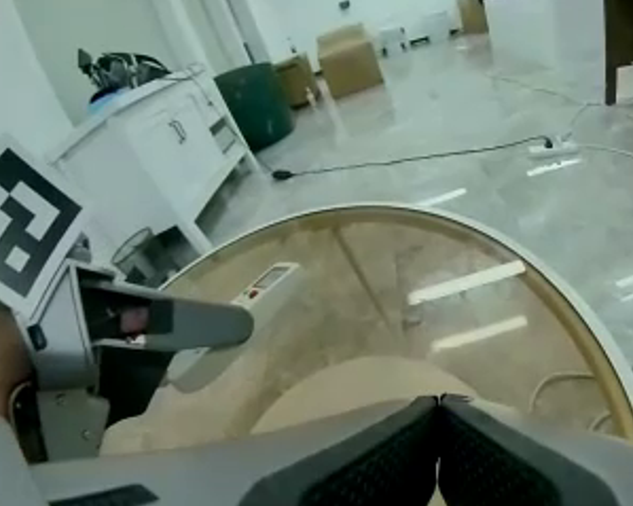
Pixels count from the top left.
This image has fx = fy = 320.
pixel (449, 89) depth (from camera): 210.2 cm.
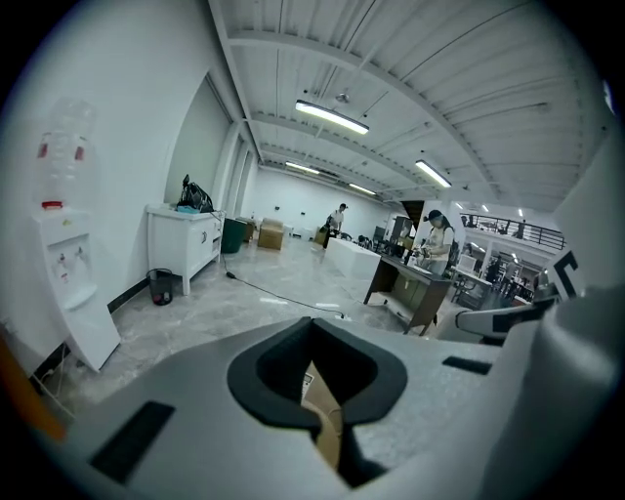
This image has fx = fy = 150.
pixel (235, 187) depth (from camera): 350.2 cm.
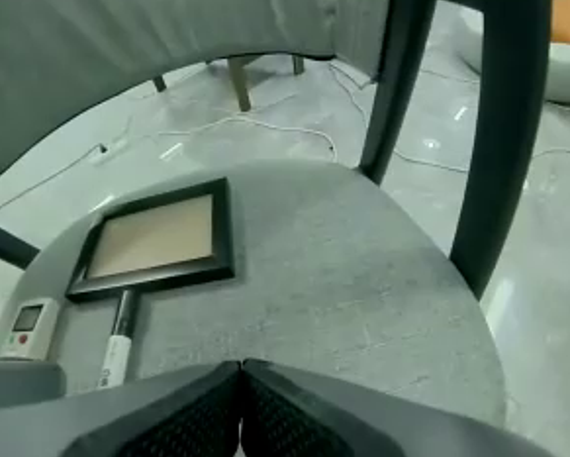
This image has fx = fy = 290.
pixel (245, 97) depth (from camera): 122.6 cm.
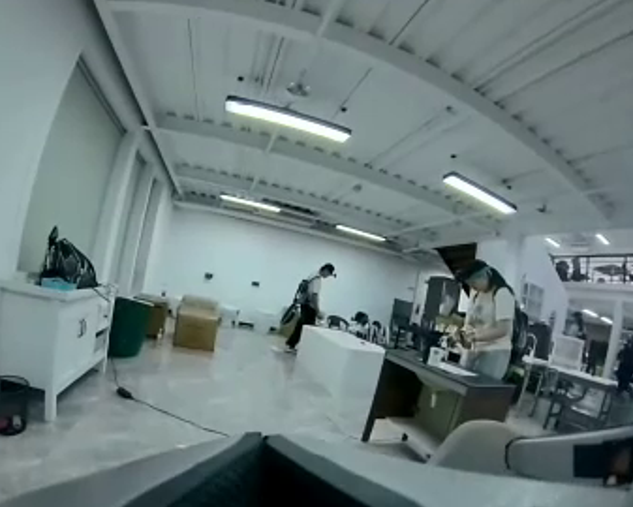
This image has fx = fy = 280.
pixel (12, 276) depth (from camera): 111.8 cm.
